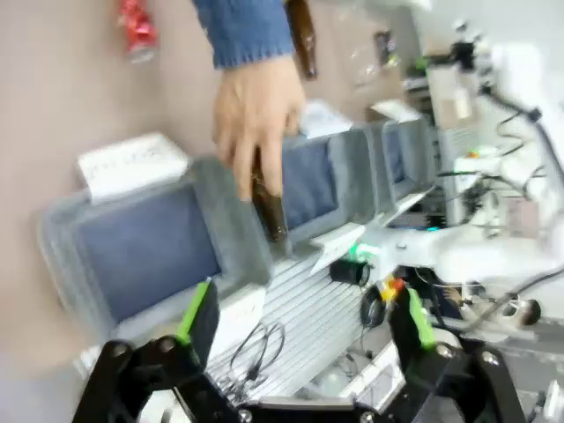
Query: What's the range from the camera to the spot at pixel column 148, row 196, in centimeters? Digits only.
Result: 45.4
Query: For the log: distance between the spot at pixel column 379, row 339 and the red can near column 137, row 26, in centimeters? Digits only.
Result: 125.7
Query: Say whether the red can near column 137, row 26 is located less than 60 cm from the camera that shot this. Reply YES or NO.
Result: YES
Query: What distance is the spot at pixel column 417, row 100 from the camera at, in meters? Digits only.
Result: 2.229
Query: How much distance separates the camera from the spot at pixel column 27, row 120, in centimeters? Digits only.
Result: 32.2
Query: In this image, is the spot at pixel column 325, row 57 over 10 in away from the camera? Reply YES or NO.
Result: YES
